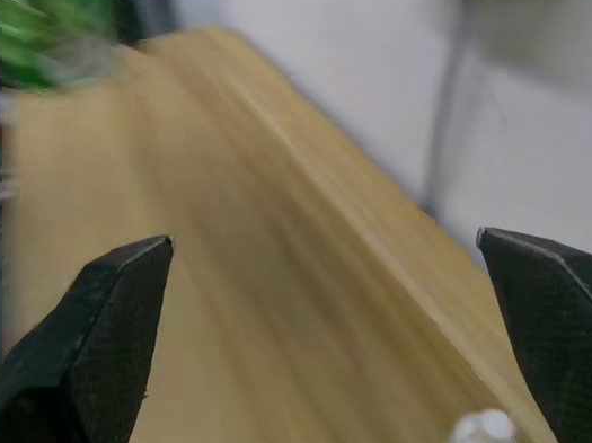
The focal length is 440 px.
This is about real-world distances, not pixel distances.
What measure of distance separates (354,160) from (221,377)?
219 millimetres

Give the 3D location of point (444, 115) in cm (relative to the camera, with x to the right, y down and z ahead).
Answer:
(11.4, -8.1, 33.5)

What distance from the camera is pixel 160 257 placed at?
9.8 cm

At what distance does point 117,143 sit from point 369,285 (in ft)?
0.932

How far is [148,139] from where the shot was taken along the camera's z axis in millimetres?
431

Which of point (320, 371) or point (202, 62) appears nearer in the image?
point (320, 371)

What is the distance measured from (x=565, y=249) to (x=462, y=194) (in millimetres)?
289

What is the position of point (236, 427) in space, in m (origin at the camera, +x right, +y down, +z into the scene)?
(-0.032, 0.110, 0.240)

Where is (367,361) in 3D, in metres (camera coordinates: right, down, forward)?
(0.042, 0.082, 0.265)

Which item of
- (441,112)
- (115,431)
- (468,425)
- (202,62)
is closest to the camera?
(115,431)

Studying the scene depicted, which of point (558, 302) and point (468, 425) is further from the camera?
point (468, 425)

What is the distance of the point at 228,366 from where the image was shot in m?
0.264

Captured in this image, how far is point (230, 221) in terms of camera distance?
34.9cm

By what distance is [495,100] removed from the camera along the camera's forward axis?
280 mm

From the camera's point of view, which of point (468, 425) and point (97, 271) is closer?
point (97, 271)

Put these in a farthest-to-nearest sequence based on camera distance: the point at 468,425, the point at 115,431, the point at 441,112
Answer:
the point at 441,112 → the point at 468,425 → the point at 115,431

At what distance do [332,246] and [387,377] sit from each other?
0.103 meters

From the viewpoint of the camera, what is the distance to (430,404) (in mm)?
247

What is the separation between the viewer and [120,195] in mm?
376

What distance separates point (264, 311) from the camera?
290 millimetres

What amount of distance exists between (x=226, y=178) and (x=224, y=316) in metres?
0.139

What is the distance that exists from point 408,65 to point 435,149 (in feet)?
0.234

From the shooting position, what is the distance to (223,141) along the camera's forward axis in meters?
0.424
